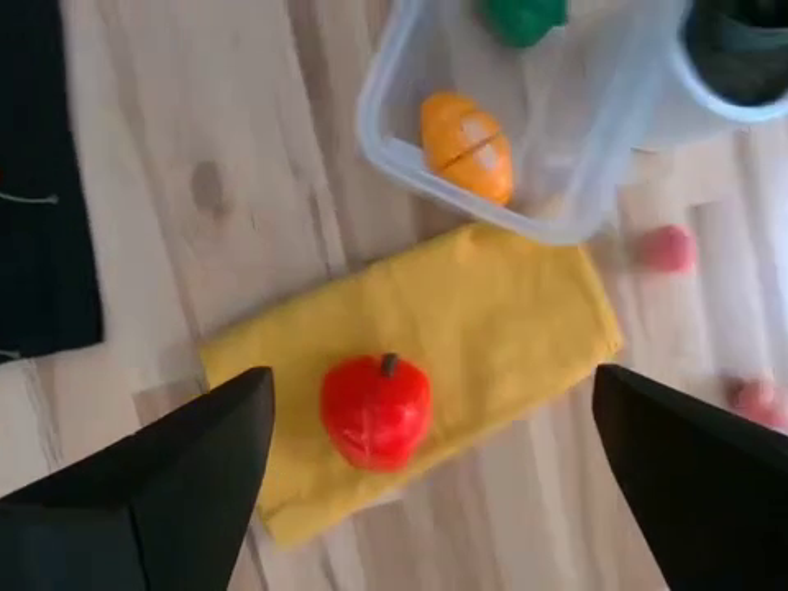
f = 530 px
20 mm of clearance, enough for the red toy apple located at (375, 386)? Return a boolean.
False
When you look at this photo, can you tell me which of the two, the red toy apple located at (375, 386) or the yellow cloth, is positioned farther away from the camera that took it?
yellow cloth
